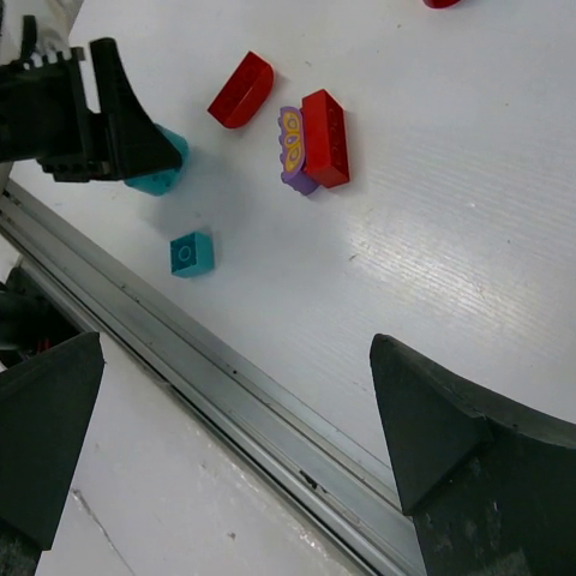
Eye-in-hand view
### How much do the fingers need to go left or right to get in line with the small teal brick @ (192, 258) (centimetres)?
Just about 4.7cm left.

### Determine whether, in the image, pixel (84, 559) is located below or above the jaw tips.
In the image, pixel (84, 559) is below the jaw tips.

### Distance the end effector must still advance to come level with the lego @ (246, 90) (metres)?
Approximately 0.307m.

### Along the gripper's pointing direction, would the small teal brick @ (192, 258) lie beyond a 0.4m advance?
no

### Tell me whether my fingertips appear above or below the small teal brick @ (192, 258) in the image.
In the image, the fingertips are below the small teal brick @ (192, 258).

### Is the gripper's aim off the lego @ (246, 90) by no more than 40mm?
no

